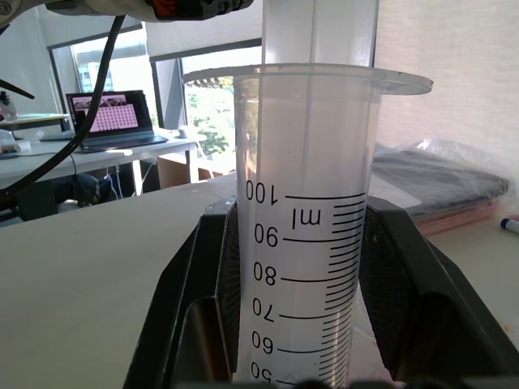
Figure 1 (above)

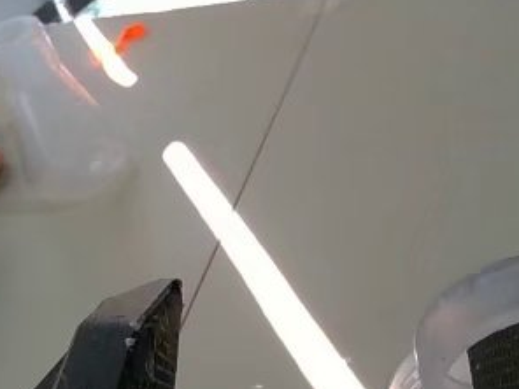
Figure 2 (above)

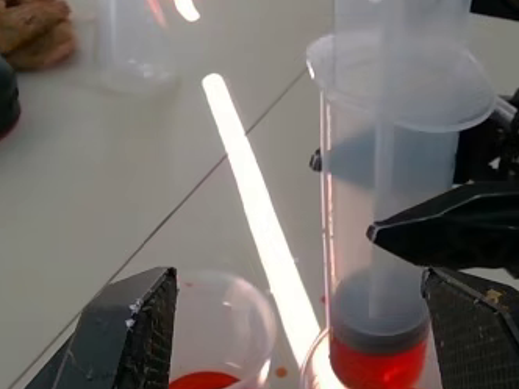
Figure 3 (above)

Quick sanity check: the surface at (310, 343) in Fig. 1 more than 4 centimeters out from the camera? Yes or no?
Yes.
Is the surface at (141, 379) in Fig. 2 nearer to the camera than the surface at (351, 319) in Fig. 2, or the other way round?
surface at (141, 379) in Fig. 2
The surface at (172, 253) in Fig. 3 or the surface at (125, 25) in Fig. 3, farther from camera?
surface at (125, 25) in Fig. 3
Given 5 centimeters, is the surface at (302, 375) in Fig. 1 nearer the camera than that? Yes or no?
No.
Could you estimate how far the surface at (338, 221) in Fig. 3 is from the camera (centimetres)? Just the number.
19.3
